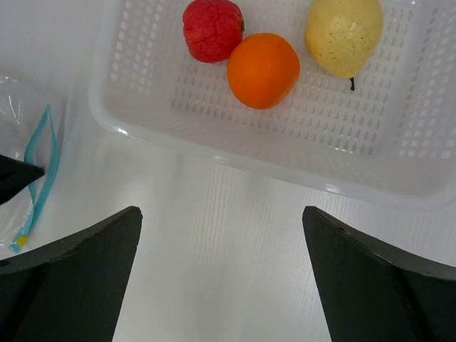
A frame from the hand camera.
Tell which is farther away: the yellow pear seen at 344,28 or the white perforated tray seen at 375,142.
It would be the white perforated tray.
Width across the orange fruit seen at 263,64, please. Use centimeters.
7.4 centimeters
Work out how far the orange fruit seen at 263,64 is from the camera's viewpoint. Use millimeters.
Looks like 270 millimeters.
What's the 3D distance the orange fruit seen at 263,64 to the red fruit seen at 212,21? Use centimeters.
Around 7.3 centimeters, point to point.
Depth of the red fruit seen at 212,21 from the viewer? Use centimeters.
28.4 centimeters.
